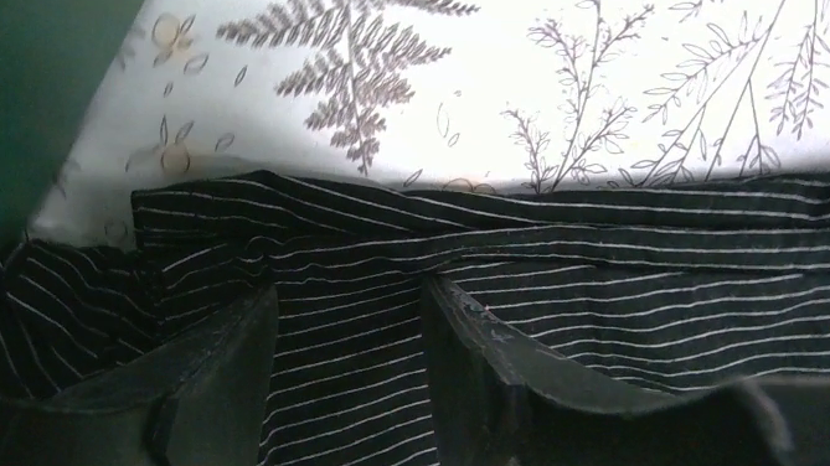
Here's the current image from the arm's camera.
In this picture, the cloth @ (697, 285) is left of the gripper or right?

right

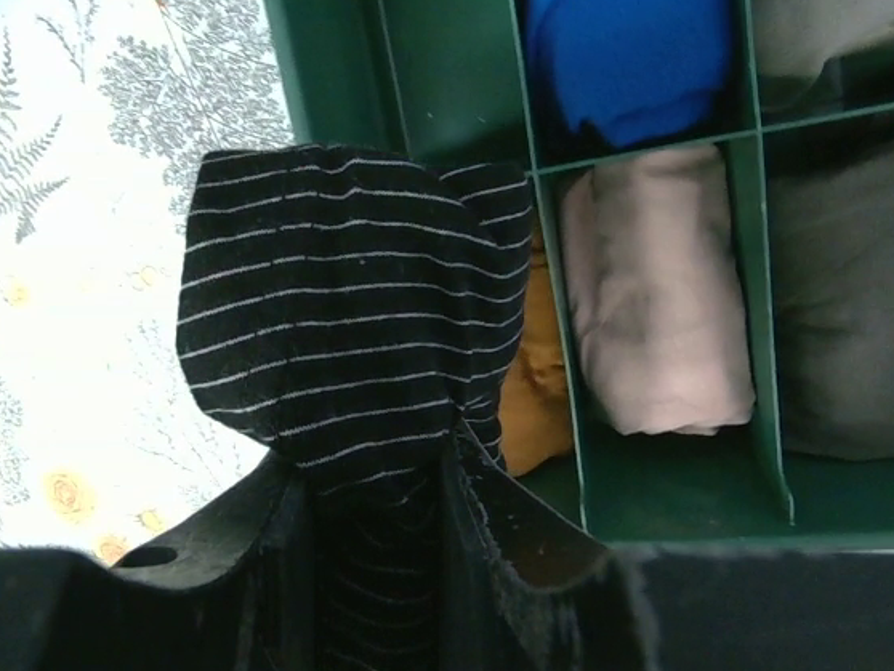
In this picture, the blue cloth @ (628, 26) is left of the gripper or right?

right

